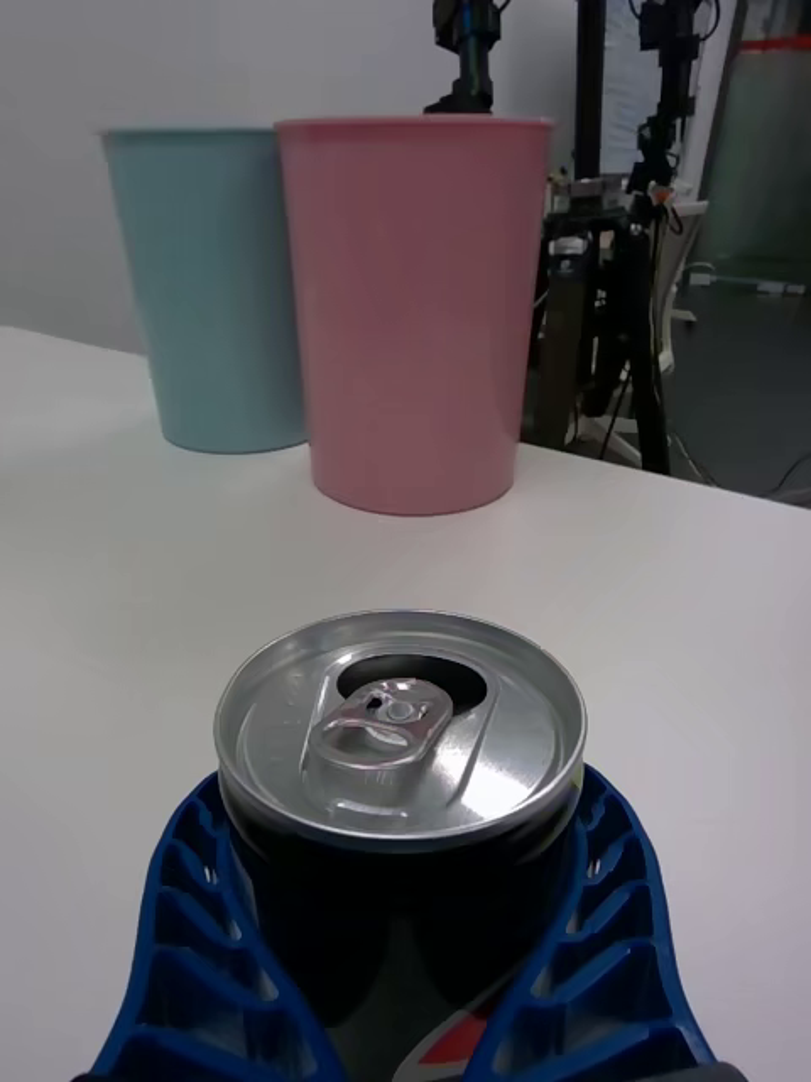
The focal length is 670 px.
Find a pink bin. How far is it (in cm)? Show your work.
Location: (414, 276)
Endpoints: (414, 117), (427, 512)
Size in the image = √((427 − 414)² + (512 − 117)²) = 395 px
True size ≈ 21.5 cm
Distance from the camera = focal length × true size ÷ size in the image = 670 × 21.5 ÷ 395 = 36.5 cm
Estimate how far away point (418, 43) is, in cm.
226.5
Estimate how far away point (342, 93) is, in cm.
204.0
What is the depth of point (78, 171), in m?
1.456
